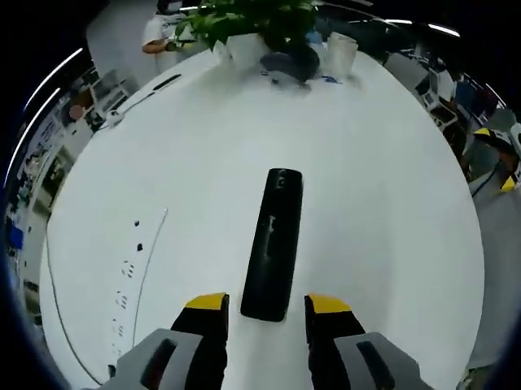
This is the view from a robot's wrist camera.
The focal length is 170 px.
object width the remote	4.2cm
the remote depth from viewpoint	16.0cm
